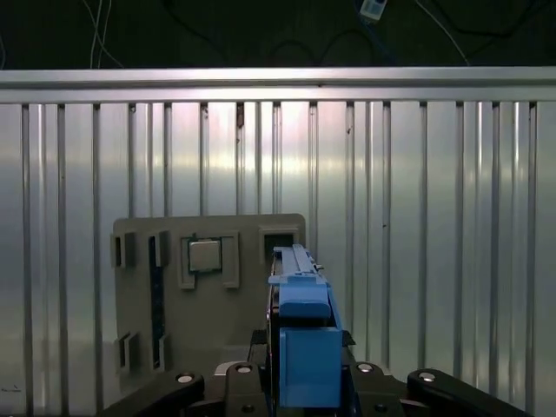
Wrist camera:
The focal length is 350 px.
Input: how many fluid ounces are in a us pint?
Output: there are 16 us fluid ounces in a us pint.
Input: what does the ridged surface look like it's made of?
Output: bare metal, probably aluminium
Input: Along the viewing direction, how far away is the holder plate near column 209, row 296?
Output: 37 centimetres.
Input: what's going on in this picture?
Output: a gripper with blue fingers is over a ridged metal surface, next to a grey plate that has a small square part held in it.
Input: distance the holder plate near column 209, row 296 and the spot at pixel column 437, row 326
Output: About 25 centimetres apart.
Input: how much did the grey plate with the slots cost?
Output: i can't tell what it cost from a photo.
